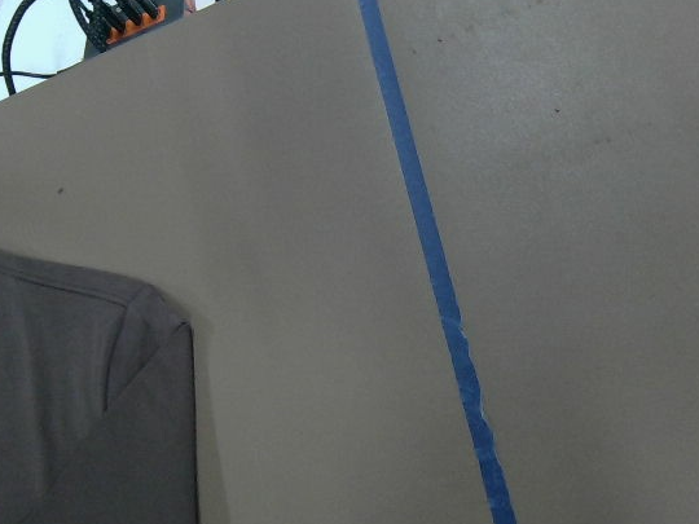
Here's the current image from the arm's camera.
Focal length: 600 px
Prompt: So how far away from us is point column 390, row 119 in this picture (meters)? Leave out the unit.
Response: 0.32

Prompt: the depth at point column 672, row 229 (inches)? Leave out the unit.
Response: 11

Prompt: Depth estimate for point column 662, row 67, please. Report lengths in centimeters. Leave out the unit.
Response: 28

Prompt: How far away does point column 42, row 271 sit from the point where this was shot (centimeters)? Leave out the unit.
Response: 37

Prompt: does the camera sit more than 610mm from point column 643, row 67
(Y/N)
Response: N

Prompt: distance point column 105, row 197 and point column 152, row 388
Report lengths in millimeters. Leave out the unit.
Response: 123

